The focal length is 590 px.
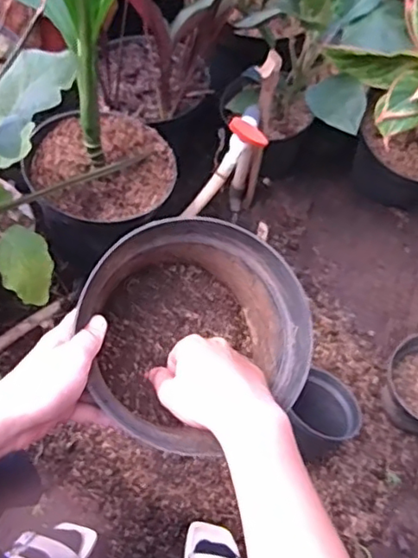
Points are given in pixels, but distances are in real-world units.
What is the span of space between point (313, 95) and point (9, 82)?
1.854ft

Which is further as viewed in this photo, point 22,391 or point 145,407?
point 145,407

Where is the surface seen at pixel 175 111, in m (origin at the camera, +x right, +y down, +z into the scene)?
(-0.066, -0.294, 1.101)

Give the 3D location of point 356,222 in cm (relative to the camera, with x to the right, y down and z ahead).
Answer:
(28.6, -10.5, 123.6)

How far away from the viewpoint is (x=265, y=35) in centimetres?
113.1

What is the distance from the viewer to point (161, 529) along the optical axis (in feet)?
2.57

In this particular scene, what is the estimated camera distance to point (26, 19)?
1.21m

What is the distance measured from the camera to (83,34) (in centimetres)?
79.6

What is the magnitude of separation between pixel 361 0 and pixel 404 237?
1.435 feet

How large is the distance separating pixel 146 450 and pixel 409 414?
0.41 metres

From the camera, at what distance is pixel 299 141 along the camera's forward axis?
4.114 ft

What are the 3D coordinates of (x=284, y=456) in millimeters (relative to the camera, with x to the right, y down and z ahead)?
(45, 110, 359)

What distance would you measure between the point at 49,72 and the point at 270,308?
0.38m

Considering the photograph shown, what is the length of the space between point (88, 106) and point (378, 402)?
0.64 meters

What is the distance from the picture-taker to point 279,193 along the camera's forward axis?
48.11 inches

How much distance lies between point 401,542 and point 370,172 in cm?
71.5

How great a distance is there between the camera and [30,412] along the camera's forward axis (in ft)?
1.13

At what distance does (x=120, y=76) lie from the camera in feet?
3.67

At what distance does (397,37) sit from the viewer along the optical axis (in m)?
0.99
